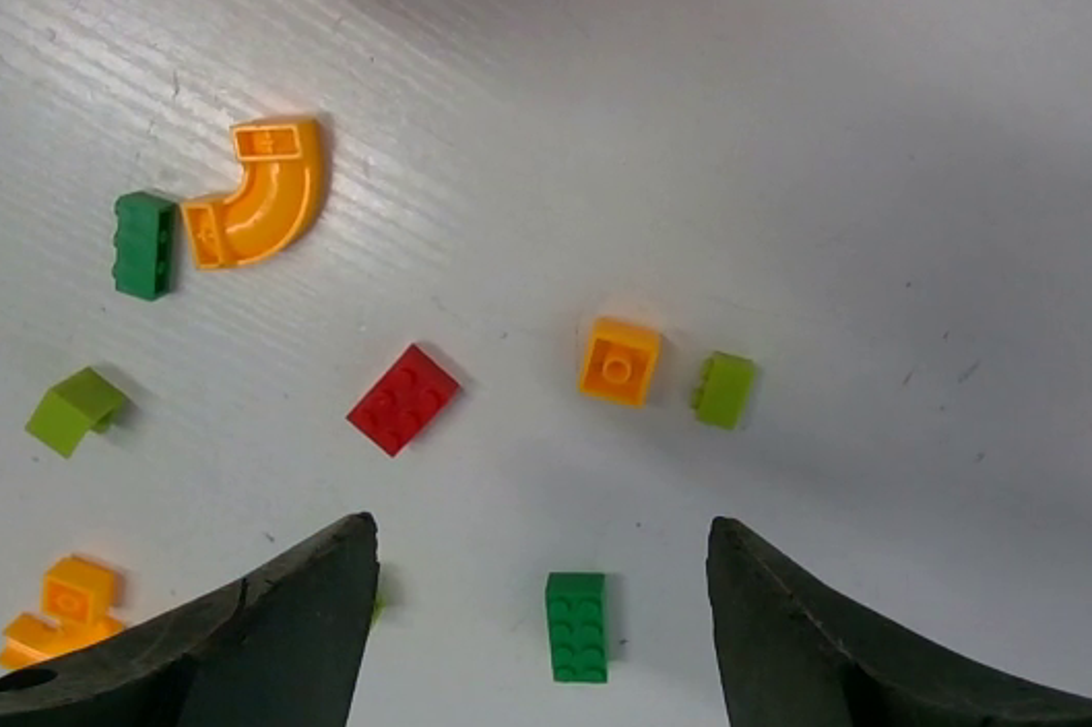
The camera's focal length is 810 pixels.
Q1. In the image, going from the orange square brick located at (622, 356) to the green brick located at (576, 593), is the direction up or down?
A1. Down.

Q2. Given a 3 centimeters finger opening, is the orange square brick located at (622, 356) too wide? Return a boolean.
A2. False

